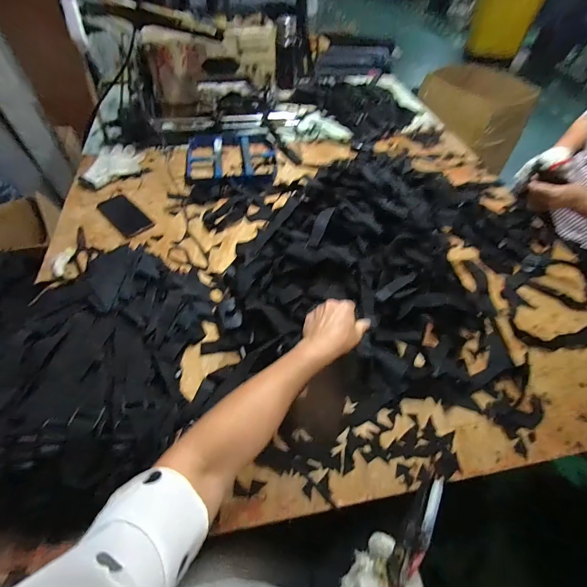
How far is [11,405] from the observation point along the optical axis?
374 millimetres

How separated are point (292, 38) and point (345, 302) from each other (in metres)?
1.25

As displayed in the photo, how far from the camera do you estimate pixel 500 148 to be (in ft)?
6.13

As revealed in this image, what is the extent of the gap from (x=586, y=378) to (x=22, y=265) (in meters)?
1.37

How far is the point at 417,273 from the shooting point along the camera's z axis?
23.68 inches

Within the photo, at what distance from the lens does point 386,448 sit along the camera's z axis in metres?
0.50

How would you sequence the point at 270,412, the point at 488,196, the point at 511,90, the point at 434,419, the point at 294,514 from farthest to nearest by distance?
the point at 511,90 > the point at 488,196 > the point at 434,419 > the point at 294,514 > the point at 270,412

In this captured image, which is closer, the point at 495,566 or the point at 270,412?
the point at 270,412

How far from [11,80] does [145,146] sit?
97.5 centimetres

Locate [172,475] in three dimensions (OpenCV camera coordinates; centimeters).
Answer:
(-10.6, 16.0, 28.1)

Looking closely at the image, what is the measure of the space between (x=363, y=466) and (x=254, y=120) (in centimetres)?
111.8

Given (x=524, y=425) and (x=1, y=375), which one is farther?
(x=524, y=425)

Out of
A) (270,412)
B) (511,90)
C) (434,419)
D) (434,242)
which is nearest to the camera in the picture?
(270,412)

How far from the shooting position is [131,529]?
23.2 centimetres

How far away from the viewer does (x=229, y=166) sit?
3.156ft

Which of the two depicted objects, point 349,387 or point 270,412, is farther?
point 349,387

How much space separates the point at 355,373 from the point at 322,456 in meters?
0.14

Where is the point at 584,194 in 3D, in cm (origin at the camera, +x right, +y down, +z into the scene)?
(64.3, -22.0, 70.8)

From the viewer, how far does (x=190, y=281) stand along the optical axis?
2.016 feet

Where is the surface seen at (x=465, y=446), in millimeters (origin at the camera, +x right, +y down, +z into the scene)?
(271, 240, 503)

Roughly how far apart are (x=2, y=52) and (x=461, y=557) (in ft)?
8.51

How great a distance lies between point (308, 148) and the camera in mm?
1045

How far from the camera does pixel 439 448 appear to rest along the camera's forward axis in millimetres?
502
